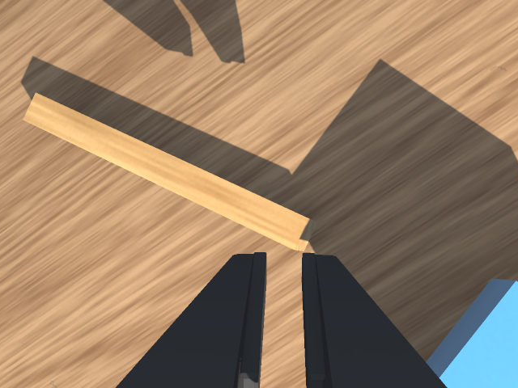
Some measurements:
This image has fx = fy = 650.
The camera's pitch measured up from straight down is 16 degrees.
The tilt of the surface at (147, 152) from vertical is 90 degrees.
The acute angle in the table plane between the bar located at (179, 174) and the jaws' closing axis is 25 degrees.
